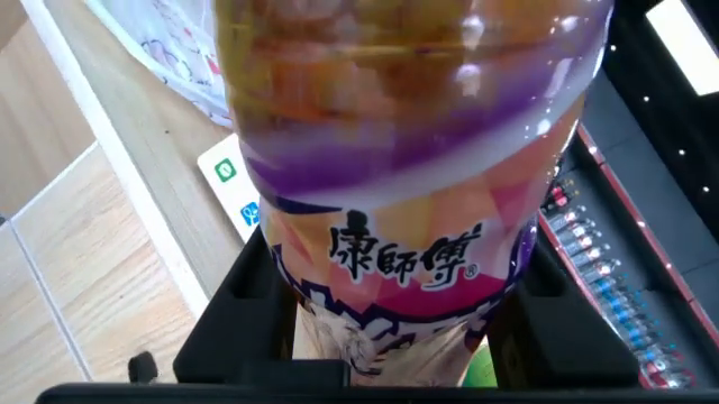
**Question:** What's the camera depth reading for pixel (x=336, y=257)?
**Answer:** 6.8 cm

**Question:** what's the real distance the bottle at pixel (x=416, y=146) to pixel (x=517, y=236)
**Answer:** 3.1 cm

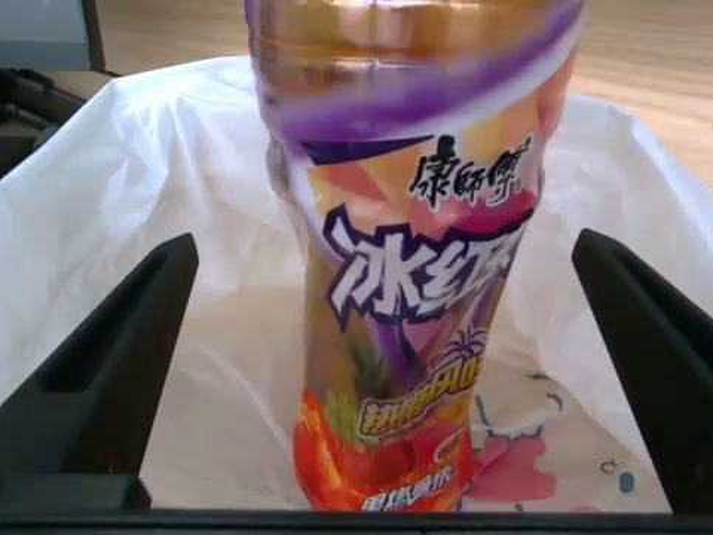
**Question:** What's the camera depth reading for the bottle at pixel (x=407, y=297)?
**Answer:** 10.6 cm

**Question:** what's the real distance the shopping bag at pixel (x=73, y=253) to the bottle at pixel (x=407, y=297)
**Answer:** 10.5 cm

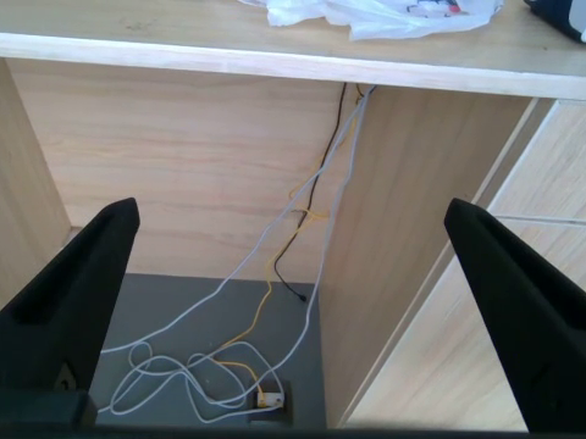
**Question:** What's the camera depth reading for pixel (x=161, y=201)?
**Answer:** 107.1 cm

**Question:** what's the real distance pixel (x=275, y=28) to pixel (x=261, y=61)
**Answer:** 4.8 cm

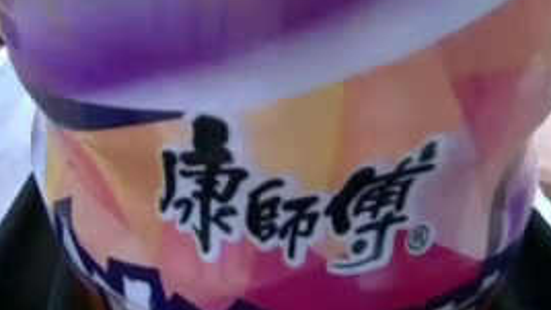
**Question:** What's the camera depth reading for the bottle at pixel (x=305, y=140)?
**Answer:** 6.1 cm

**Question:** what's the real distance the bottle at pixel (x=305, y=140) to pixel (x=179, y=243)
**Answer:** 1.7 cm

